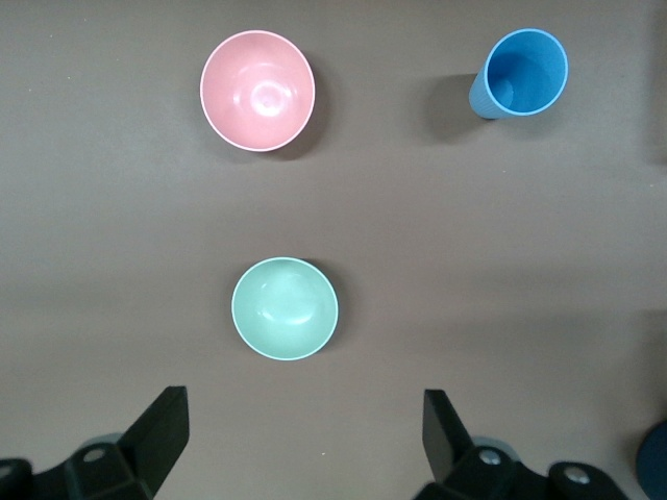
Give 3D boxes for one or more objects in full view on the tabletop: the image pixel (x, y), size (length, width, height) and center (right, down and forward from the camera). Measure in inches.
blue cup: [525, 72], [3.3, 3.2, 3.9], [7.7, -7.4, 17.9] in
pink bowl: [257, 92], [5.2, 5.2, 1.7], [-3.5, -7.5, 19.6] in
mint green bowl: [283, 308], [5.3, 5.0, 1.5], [-2.4, 3.0, 21.1] in

